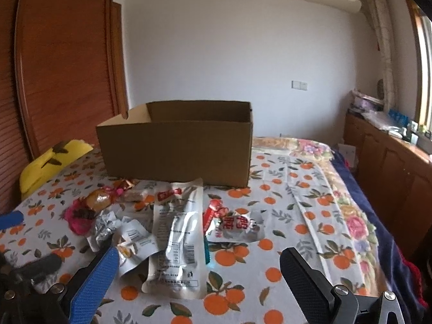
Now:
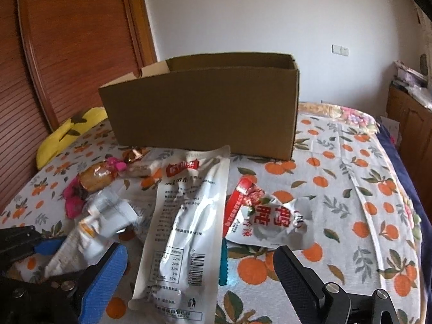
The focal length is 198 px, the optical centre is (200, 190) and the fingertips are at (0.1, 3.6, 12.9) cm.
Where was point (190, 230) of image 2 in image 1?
[182, 231]
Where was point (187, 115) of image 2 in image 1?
[169, 155]
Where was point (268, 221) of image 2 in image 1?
[232, 226]
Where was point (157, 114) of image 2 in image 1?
[145, 153]
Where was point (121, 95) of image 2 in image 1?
[113, 135]
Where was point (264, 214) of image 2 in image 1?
[229, 222]
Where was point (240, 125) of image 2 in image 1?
[209, 163]
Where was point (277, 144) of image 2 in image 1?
[236, 176]
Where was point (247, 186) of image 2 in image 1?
[216, 205]
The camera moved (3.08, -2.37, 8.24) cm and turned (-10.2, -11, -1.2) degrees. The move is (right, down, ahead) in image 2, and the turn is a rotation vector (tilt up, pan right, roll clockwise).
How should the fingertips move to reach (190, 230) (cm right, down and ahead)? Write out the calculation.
In image 1: (182, 231)
Lens distortion: small
With the camera's turn undone = (182, 231) rotated by (10.2, 11, 1.2) degrees = (220, 195)
Shift in y = 195 − 230 = -35 px
Pixels from centre = 195 − 190 = 5 px
Depth = (focal length × move down − pixels from centre × move ahead) / shift = (198 × (-2.37) − 5 × 8.24) / (-35) = (-469.26 − 41.2) / (-35) = -510.46 / (-35) = 14.6 cm
Right of the camera = (x − centre x) × depth / focal length = (190 − 200) × 14.6 / 198 = -0.7 cm
Down from the camera = (y − centre y) × depth / focal length = (230 − 190) × 14.6 / 198 = 2.9 cm
Offset = (right, down, depth) − fingertips = (-0.7, 2.9, 14.6) − (0.1, 3.6, 12.9) = (-0.8, -0.7, 1.7) cm
Between the fingers? no
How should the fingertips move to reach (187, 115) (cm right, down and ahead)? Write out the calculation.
In image 1: (169, 155)
Lens distortion: small
With the camera's turn undone = (169, 155) rotated by (10.2, 11, 1.2) degrees = (208, 117)
Shift in x = 208 − 187 = 21 px
Pixels from centre = 208 − 200 = 8 px
Depth = (focal length × move right − pixels from centre × move ahead) / shift = (198 × 3.08 − 8 × 8.24) / 21 = (609.84 − 65.92) / 21 = 543.92 / 21 = 25.9 cm
Right of the camera ≈ -1.7 cm
Down from the camera ≈ -10.3 cm
Offset = (right, down, depth) − fingertips = (-1.7, -10.3, 25.9) − (0.1, 3.6, 12.9) = (-1.8, -13.9, 13.0) cm
Between the fingers? no
